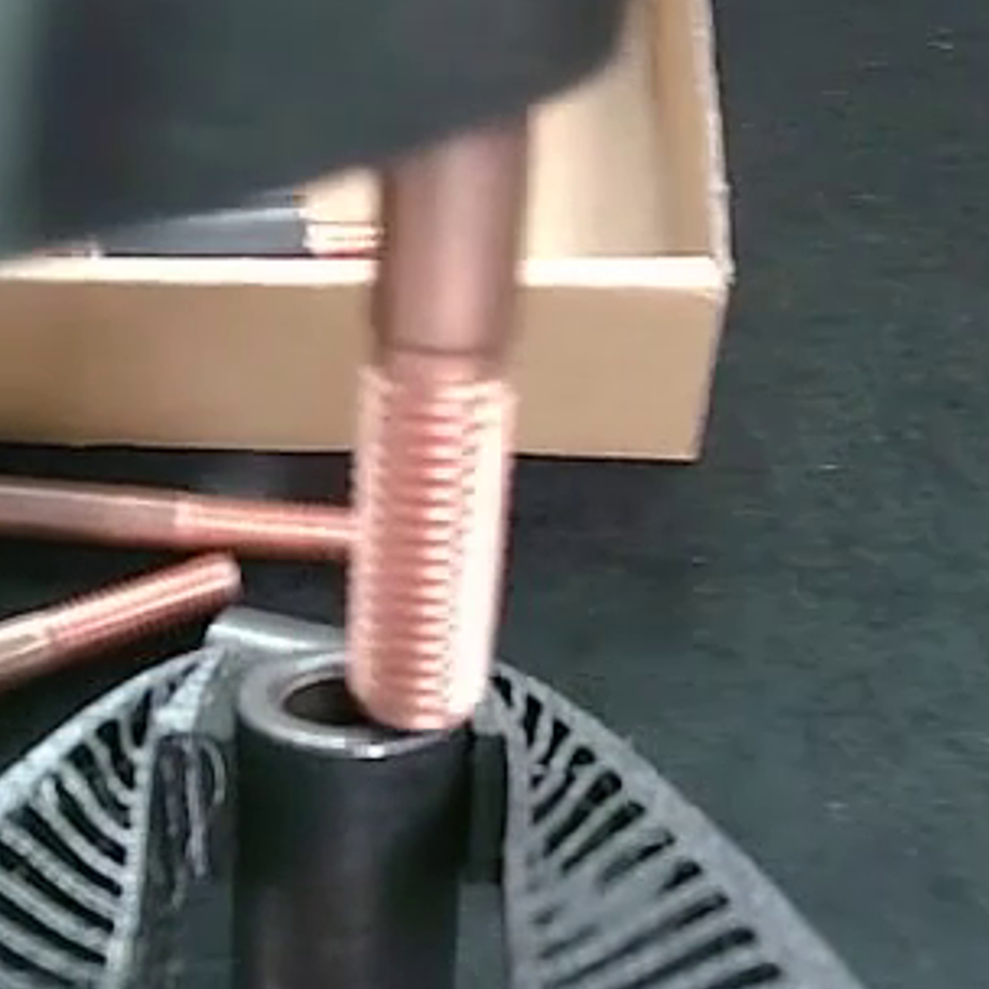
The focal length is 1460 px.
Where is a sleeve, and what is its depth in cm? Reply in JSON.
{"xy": [343, 941], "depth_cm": 12.0}
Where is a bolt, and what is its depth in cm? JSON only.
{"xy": [427, 541], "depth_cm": 11.2}
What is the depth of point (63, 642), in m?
0.213
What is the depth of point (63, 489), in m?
0.227
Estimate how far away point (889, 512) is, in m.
0.232
